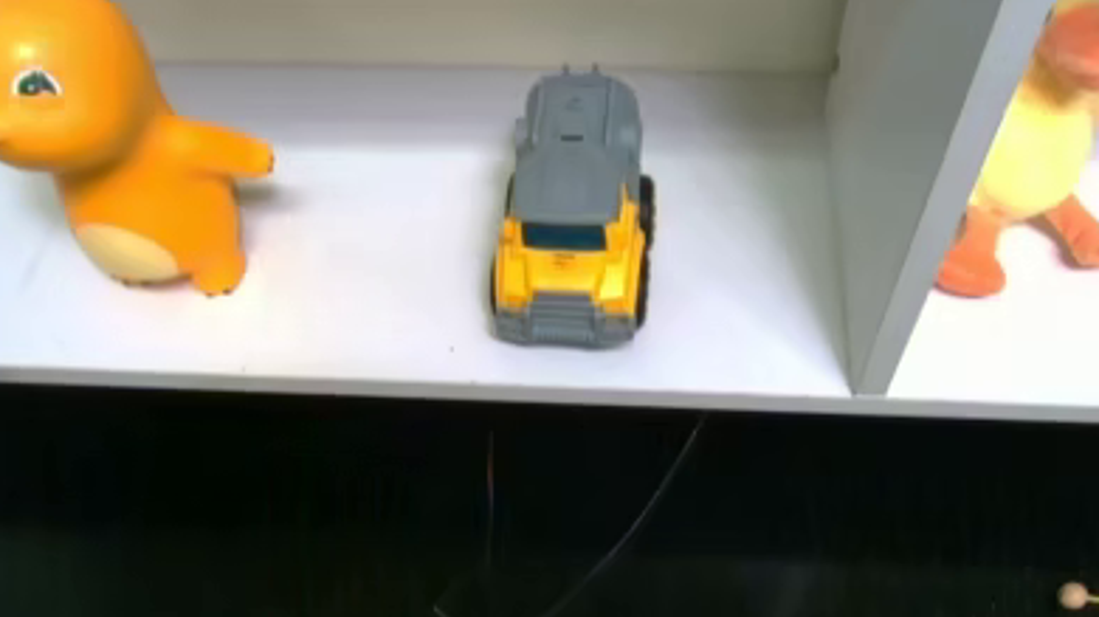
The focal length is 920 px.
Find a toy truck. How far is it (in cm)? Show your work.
Location: (570, 260)
Edges: (565, 346), (586, 73)
Apparent span = sqrt((586 - 565)**2 + (346 - 73)**2) = 274 px
Actual span ~ 10.7 cm
Distance = focal length * actual span / apparent span = 920 * 10.7 / 274 = 35.9 cm
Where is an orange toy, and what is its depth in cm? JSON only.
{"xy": [57, 102], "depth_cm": 30.5}
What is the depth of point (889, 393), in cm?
36.3
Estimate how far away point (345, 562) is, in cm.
43.2
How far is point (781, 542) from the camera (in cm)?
43.1
